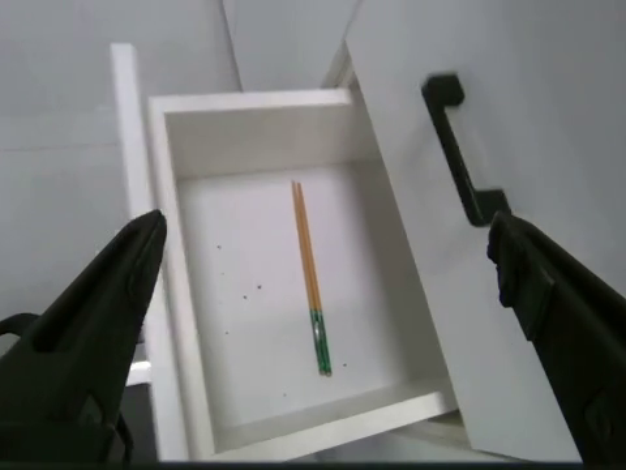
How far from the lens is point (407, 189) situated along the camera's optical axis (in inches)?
13.61

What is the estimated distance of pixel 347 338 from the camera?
1.537 ft

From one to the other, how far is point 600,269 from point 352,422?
0.21 meters

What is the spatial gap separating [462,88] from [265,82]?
48.3 centimetres

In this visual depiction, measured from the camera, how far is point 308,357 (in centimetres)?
45.4

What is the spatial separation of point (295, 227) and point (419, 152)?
0.681 ft

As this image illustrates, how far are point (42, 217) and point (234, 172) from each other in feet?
1.71

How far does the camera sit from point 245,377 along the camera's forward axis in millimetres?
439

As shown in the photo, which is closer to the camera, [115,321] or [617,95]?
[115,321]

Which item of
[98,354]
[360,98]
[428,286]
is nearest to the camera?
[98,354]

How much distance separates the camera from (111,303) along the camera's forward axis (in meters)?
0.08

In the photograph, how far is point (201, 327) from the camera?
451 millimetres

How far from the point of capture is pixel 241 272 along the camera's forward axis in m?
0.47

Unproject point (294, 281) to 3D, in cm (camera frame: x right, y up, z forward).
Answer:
(-2.2, -5.3, 47.8)

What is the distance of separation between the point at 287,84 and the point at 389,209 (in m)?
0.23

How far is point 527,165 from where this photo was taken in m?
0.23

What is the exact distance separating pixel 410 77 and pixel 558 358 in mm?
276

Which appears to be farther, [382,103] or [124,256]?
[382,103]

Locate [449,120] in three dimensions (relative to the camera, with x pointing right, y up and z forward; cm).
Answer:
(9.1, 7.7, 28.8)

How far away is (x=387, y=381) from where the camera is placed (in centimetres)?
46.1

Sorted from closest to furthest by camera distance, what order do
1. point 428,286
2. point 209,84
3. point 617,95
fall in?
point 617,95 < point 428,286 < point 209,84

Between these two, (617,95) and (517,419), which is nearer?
(617,95)

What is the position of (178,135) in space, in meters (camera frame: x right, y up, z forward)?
(-0.133, 0.098, 0.412)
